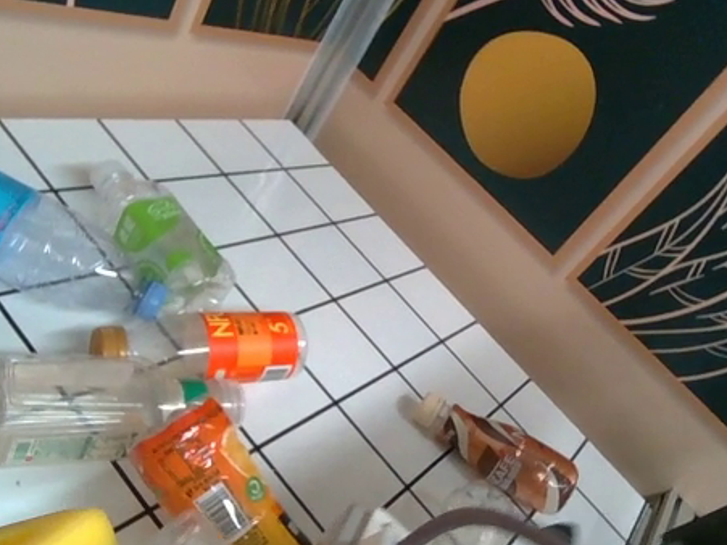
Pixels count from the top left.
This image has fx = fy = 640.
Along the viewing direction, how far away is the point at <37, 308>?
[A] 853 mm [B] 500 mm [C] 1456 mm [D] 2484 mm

B

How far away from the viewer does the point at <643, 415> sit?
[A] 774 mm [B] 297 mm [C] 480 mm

A

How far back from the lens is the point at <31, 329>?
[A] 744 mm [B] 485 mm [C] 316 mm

B

